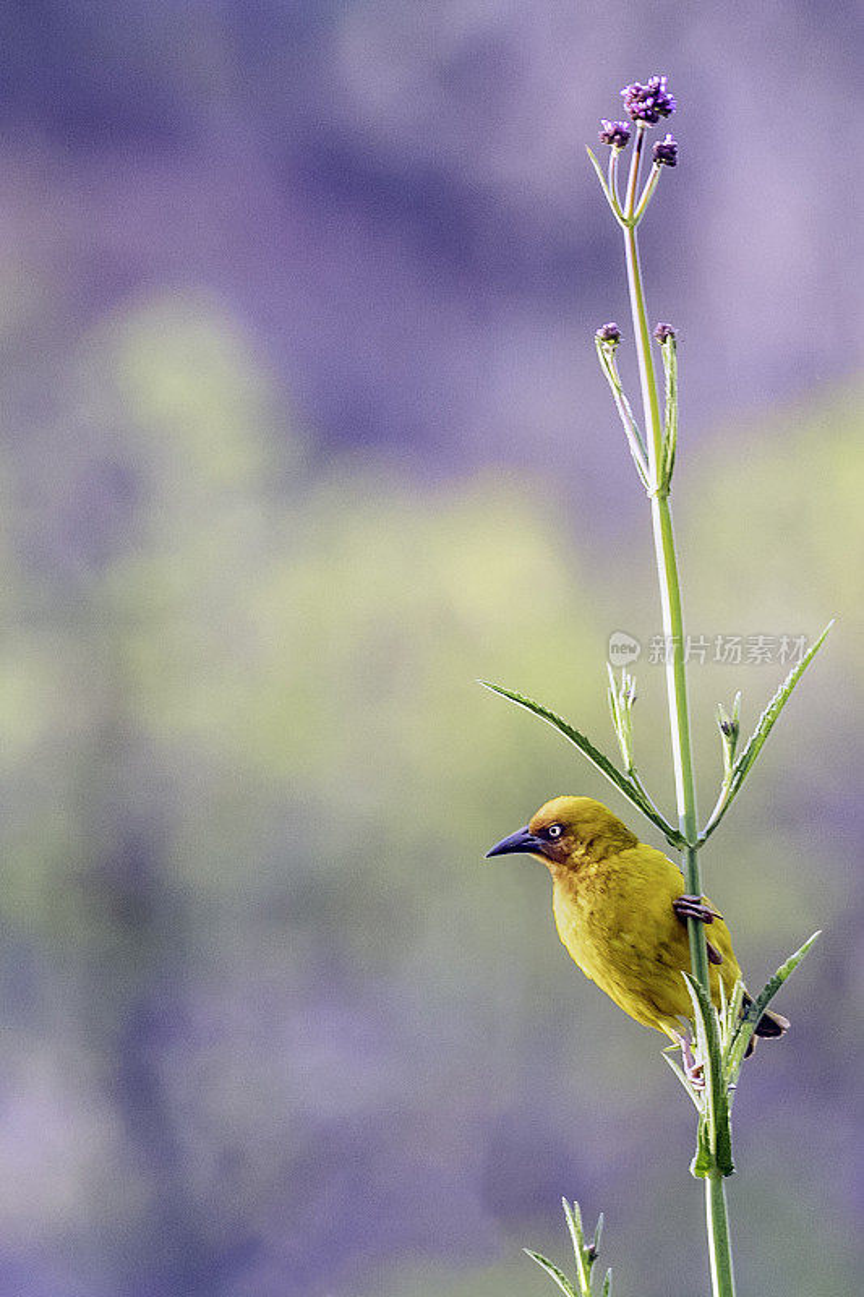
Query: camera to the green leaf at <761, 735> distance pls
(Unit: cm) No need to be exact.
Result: 56 cm
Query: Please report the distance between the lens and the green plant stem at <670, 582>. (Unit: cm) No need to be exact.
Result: 59 cm
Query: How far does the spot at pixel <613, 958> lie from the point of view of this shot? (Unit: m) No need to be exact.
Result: 0.66 m
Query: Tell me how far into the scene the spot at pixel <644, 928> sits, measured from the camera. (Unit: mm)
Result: 644 mm
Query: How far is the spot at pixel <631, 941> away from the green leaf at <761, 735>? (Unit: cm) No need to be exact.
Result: 12 cm
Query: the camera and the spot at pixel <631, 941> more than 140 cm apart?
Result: No
